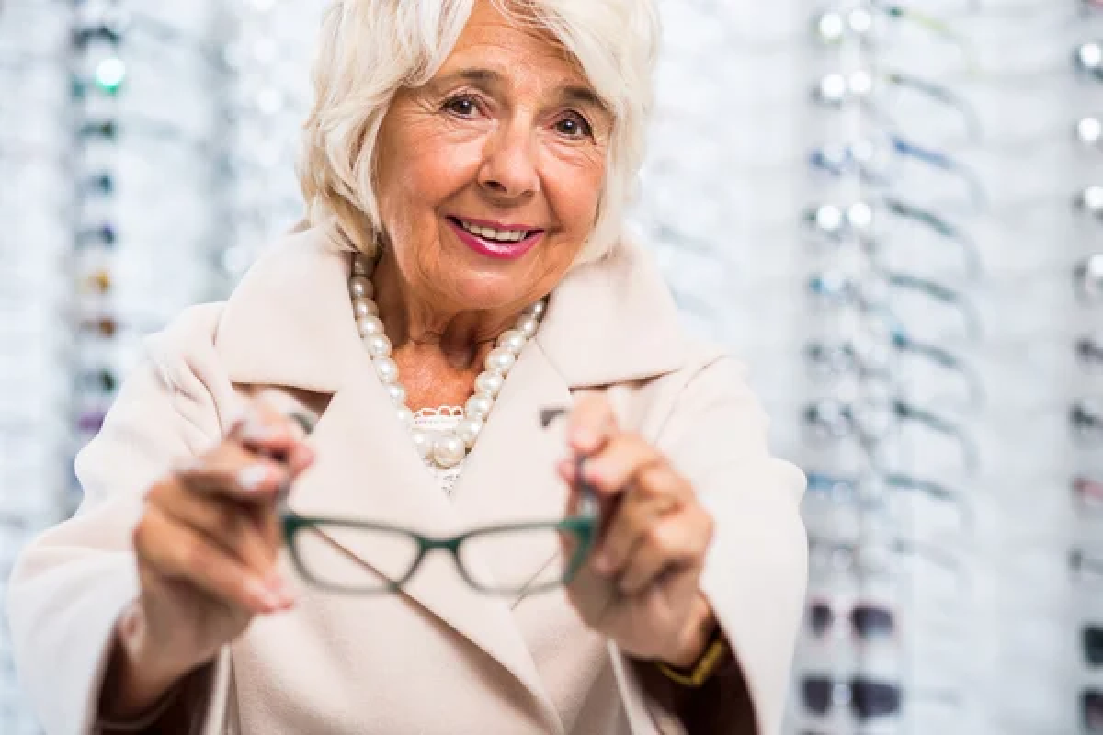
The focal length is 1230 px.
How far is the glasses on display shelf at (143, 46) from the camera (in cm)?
303.3
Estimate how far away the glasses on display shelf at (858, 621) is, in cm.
274.0
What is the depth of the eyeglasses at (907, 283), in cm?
281.4
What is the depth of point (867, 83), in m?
2.852
